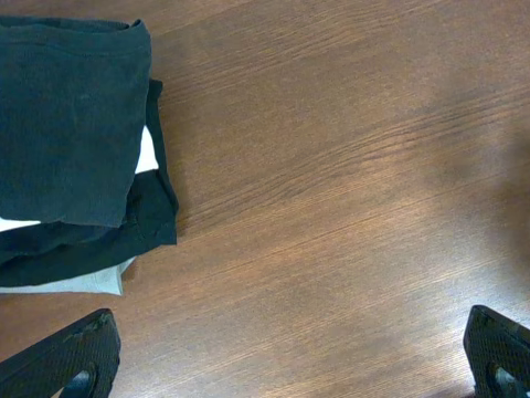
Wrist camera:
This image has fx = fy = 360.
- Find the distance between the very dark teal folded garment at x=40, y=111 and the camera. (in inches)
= 13.6
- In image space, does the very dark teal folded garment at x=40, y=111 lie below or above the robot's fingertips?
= above
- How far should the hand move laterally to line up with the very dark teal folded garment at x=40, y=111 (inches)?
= left by 9.8
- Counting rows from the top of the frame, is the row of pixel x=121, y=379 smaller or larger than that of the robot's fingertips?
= larger
